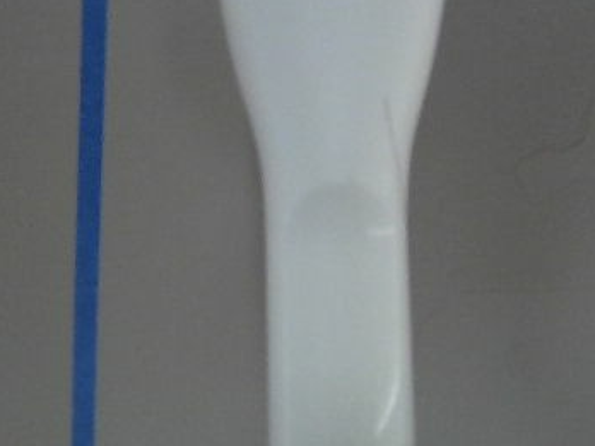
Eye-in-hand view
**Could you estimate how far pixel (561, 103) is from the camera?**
26.2 centimetres

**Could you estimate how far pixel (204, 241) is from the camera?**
30.9 centimetres

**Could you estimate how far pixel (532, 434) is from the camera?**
29.3 centimetres

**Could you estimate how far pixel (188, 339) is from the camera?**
32.2 centimetres

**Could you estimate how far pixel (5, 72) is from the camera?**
31.4 centimetres

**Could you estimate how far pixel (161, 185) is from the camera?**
30.8 centimetres

